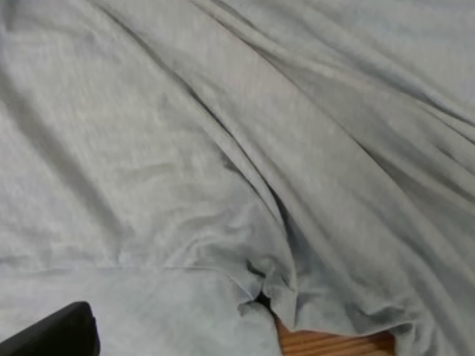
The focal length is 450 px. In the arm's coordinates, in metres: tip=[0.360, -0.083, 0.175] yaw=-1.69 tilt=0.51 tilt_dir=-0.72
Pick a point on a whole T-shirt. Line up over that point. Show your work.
Whole T-shirt: at (207, 111)
Going straight down, the gripper lands at: (210, 208)
Error right in the picture ≈ -0.002 m
Error up in the picture ≈ 0.058 m
Picture right, in the arm's axes = (cos(yaw), sin(yaw)) = (cos(-1.69), sin(-1.69)) = (-0.119, -0.993)
Picture up, in the arm's axes = (-sin(yaw), cos(yaw)) = (0.993, -0.119)
Move = error right · picture right + error up · picture up = -0.002 · (-0.119, -0.993) + 0.058 · (0.993, -0.119) = (0.058, -0.005) m
Target = tip + move = (0.360, -0.083) + (0.058, -0.005) = (0.418, -0.088) m
Distance to move = √(0.058² + (-0.005)²) = 0.058 m
Already lined up (within 0.02 m)? 0.058 ≥ 0.02, so no
